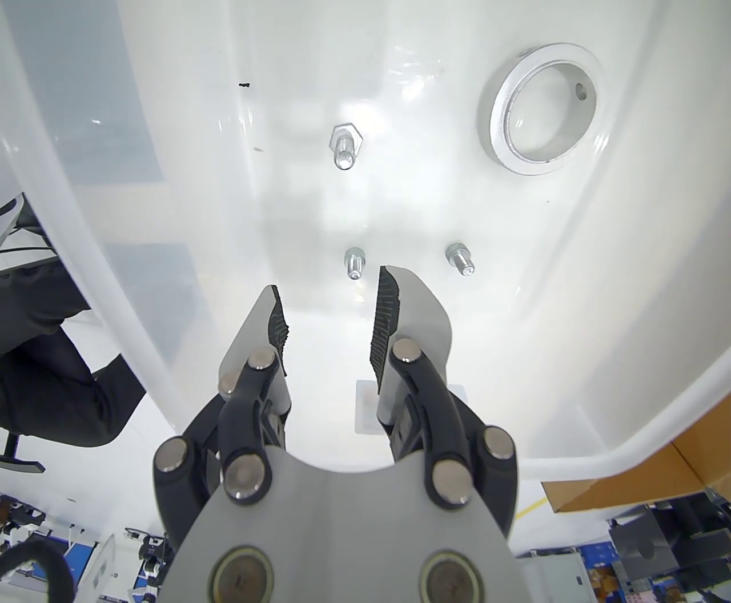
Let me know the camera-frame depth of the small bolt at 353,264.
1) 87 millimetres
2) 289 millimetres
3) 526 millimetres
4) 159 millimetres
4
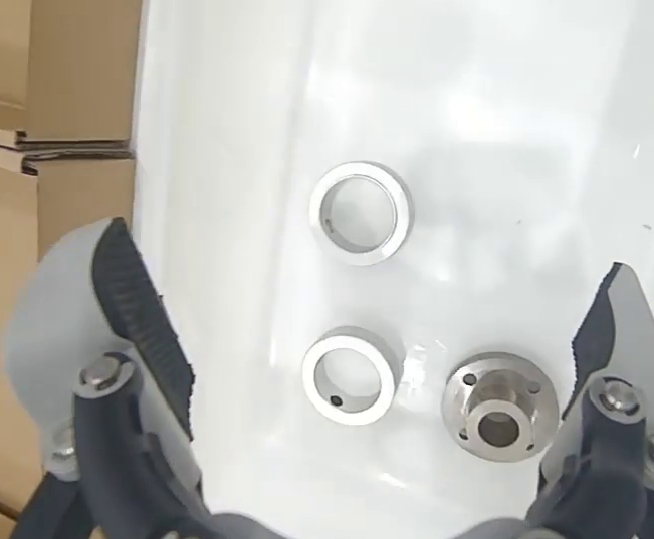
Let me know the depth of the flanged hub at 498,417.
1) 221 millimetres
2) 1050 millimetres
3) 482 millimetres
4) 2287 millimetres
1
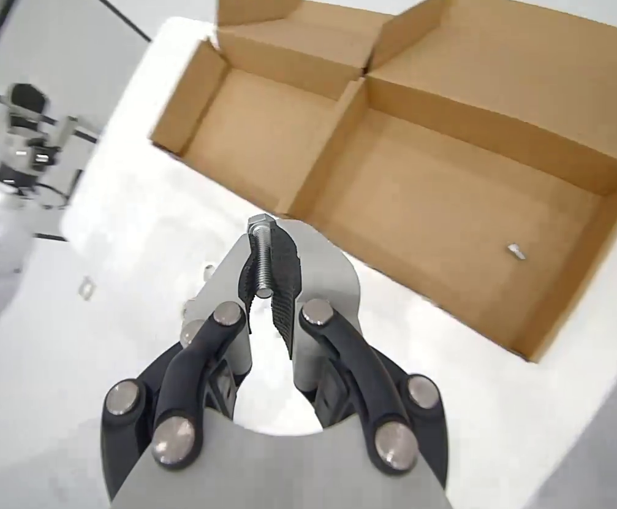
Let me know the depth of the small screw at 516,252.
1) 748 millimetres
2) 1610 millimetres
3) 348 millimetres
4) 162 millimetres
3
